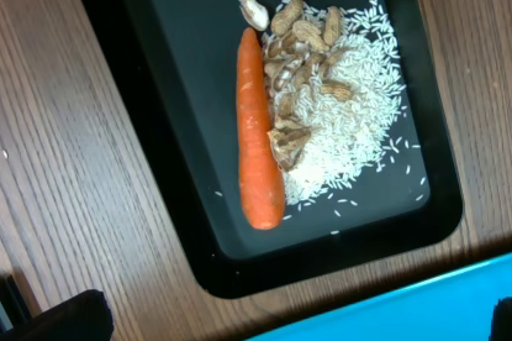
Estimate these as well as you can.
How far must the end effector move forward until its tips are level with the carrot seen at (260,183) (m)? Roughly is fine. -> 0.17
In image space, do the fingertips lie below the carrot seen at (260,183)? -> yes
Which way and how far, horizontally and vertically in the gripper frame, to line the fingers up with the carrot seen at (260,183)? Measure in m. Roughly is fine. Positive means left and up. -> (0.03, -0.05)
